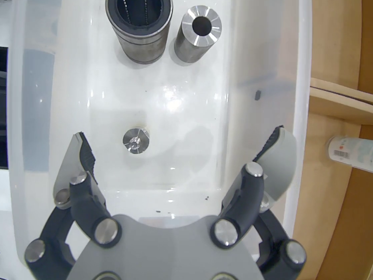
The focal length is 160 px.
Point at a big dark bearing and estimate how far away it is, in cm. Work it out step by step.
Location: (138, 29)
Edges: (114, 30), (172, 3)
Size in the image = √((172 - 114)² + (30 - 3)²) = 64 px
Physical size ≈ 5.0 cm
Distance from the camera = focal length · physical size / size in the image = 160 · 5.0 / 64 = 12.5 cm
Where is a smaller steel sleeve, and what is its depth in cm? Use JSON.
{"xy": [196, 34], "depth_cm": 14.3}
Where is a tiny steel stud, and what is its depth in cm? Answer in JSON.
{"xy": [135, 141], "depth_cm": 15.4}
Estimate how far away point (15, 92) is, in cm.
9.0
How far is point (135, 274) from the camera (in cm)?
4.7
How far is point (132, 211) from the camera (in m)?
0.204
